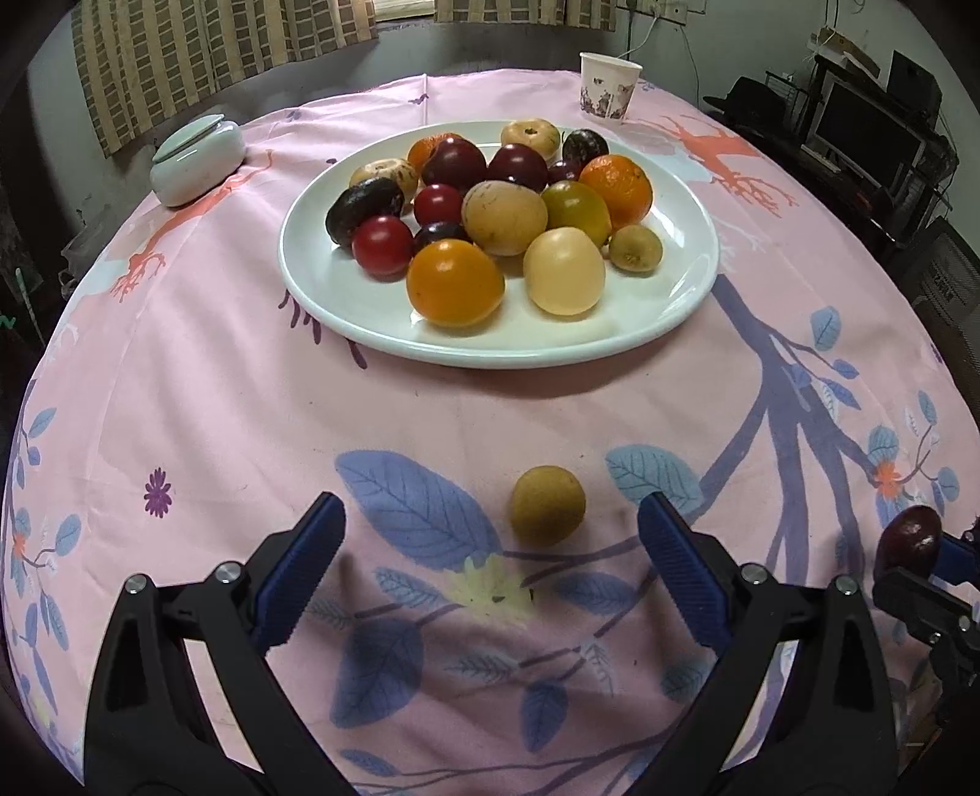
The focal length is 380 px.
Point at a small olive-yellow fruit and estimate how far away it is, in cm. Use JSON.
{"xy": [547, 504], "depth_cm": 11.4}
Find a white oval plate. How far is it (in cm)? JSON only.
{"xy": [674, 307], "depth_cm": 14.3}
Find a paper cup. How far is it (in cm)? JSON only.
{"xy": [608, 87], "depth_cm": 29.7}
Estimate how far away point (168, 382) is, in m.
0.163
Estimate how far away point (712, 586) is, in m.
0.064
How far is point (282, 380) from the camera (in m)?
0.164
